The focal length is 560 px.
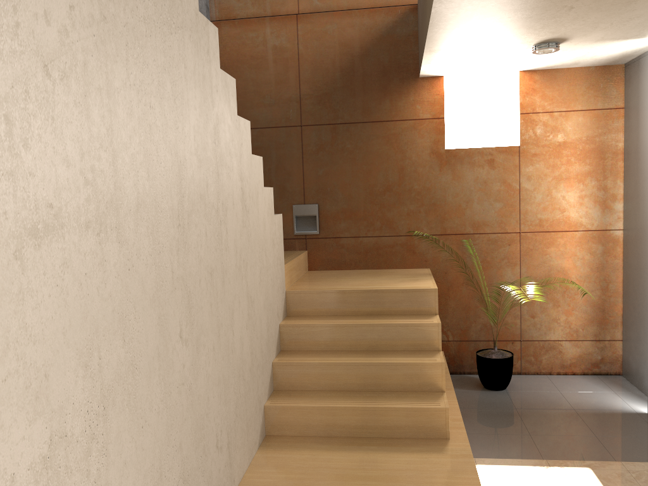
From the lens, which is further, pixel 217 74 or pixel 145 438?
pixel 217 74

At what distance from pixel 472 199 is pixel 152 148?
3.36 meters

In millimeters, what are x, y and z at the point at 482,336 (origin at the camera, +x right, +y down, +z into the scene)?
(1349, 795, 4777)

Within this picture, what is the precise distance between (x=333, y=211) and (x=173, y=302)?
297 cm

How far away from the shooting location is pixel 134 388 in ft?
5.54

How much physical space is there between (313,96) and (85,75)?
3456 mm

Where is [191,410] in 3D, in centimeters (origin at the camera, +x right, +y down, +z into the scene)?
(-50, 64, 214)

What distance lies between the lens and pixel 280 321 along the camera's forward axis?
373cm

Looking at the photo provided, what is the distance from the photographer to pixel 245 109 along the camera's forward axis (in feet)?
16.0

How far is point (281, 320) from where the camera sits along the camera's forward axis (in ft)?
12.4

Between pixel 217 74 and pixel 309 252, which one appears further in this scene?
pixel 309 252

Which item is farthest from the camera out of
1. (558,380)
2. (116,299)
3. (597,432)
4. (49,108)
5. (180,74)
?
(558,380)

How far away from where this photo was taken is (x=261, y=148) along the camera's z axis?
4885 mm

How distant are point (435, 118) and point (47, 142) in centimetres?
380

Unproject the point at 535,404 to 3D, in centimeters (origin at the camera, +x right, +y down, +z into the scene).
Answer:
(155, 118, 412)

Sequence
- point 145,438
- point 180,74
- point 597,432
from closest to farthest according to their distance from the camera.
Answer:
point 145,438, point 180,74, point 597,432

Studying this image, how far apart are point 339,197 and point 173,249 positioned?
2940 millimetres

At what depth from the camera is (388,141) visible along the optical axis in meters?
4.74

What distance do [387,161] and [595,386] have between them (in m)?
2.45

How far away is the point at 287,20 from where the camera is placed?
4.76 m

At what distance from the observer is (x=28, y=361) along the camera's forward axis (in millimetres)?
1214

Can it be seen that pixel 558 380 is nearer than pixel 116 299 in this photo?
No

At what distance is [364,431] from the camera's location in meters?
3.18
